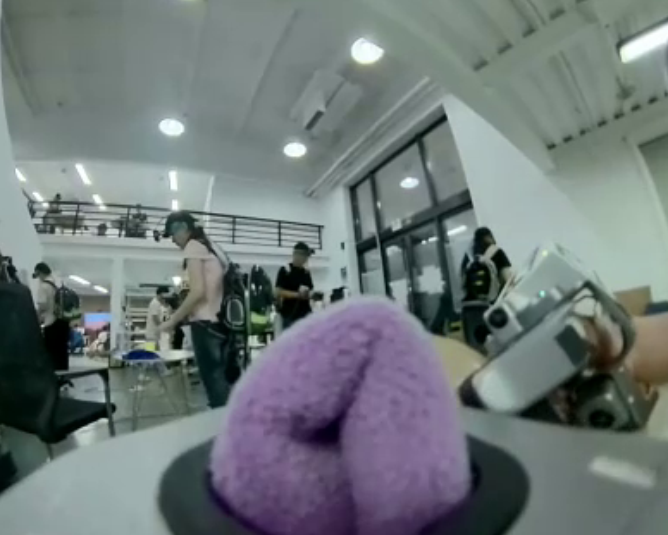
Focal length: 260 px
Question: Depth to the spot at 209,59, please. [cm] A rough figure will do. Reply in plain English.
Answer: It's roughly 392 cm from the lens.

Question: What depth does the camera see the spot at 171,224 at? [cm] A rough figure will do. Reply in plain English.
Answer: The depth is 151 cm.

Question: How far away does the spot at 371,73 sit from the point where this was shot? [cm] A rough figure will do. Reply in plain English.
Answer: 461 cm, roughly.

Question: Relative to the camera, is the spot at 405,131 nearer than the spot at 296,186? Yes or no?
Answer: Yes.

